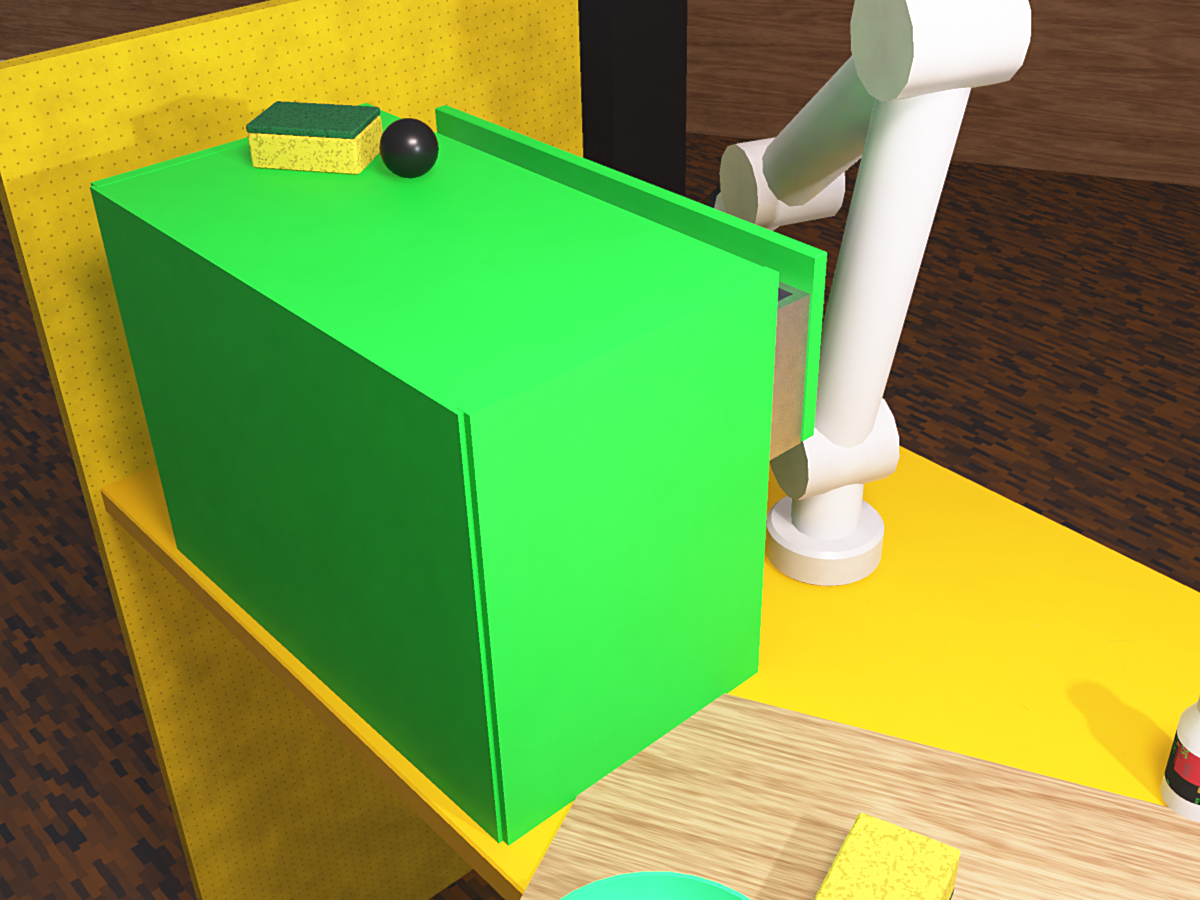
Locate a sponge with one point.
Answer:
(315, 137)

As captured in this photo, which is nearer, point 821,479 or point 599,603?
point 599,603

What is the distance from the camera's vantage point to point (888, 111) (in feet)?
2.826

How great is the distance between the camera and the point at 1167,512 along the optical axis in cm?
256.5

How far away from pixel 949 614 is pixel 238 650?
2.506 feet

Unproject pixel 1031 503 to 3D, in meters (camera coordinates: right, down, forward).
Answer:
(0.819, 0.102, 2.600)

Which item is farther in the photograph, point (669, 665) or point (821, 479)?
point (821, 479)

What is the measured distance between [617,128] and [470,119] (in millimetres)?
2105

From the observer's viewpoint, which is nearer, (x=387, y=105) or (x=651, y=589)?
(x=651, y=589)

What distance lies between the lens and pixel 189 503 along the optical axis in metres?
1.113

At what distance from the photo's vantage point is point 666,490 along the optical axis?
866mm

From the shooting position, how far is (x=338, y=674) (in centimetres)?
100.8

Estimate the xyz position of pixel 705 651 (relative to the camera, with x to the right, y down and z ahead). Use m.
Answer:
(0.075, 0.143, 0.974)

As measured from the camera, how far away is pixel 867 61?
2.781ft

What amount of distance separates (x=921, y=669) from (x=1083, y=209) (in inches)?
119.07

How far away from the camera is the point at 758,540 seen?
0.964 metres

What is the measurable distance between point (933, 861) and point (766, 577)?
0.340 metres

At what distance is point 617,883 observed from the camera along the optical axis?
2.673 feet
